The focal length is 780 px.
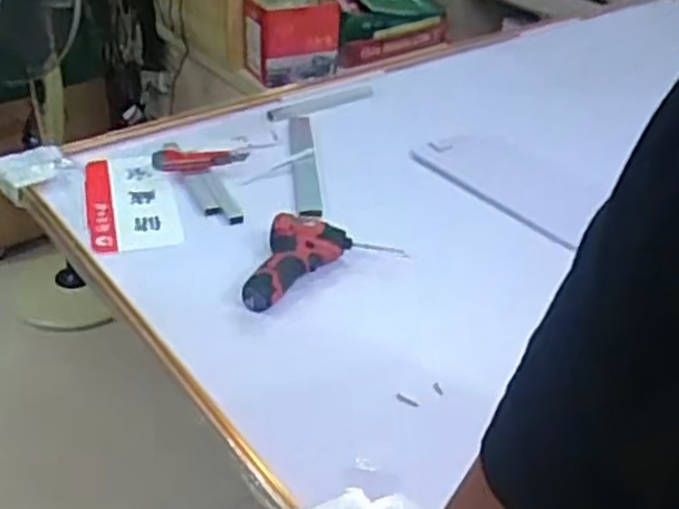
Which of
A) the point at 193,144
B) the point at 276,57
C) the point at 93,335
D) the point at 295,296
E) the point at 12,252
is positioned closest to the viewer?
the point at 295,296

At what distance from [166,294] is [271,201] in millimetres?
276

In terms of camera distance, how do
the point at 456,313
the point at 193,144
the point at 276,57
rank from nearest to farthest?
the point at 456,313 → the point at 193,144 → the point at 276,57

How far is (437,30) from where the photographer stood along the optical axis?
197.9cm

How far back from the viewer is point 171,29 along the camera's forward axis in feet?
7.131

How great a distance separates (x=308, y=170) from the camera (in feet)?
4.793

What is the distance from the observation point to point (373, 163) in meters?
1.495

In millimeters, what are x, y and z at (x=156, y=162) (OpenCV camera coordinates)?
(-322, -163, 1376)

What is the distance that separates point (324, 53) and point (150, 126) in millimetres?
440

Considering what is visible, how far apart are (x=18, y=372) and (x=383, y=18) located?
1.426 m

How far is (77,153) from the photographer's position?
1.434 metres

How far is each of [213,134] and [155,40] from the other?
0.885 m

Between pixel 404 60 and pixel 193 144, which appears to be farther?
pixel 404 60

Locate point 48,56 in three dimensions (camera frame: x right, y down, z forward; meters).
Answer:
(-0.797, -0.543, 2.127)

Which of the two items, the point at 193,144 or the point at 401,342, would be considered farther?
the point at 193,144

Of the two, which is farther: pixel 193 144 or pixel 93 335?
pixel 93 335

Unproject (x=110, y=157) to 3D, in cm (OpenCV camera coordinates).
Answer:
(-43.0, -18.1, 145.9)

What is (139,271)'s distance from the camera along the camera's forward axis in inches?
46.90

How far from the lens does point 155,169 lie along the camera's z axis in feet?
4.482

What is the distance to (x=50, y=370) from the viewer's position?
7.551 feet

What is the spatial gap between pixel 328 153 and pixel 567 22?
84.4 centimetres

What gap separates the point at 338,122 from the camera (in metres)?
1.618

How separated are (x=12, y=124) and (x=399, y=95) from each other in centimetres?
139.1
